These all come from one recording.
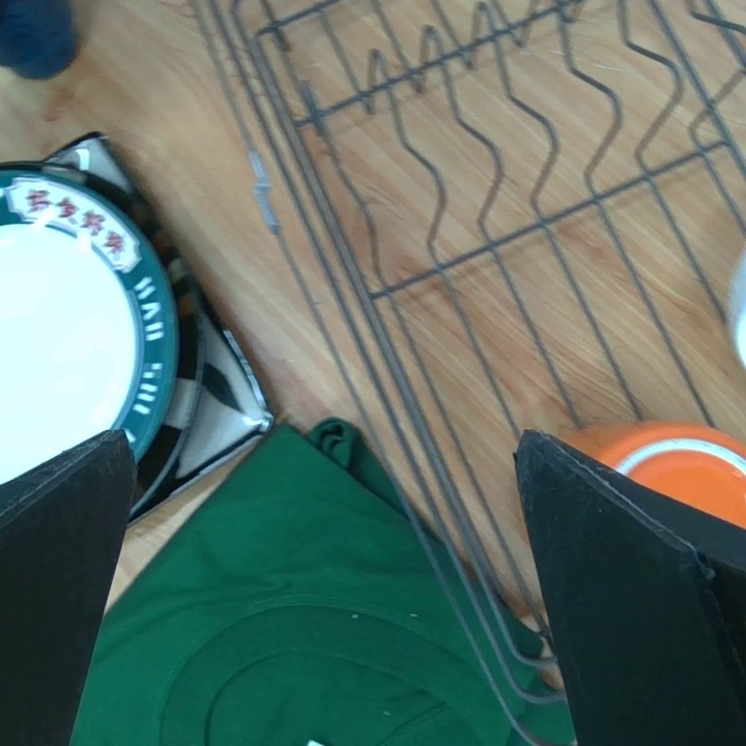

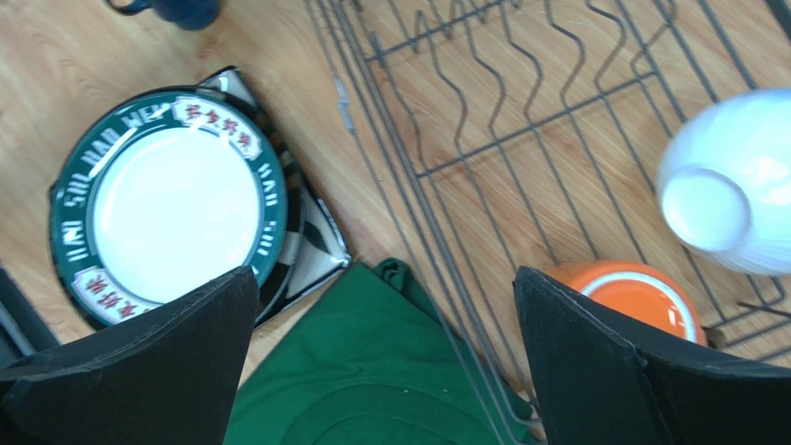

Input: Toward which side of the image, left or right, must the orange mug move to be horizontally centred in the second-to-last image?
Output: left
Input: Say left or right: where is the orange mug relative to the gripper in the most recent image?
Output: right
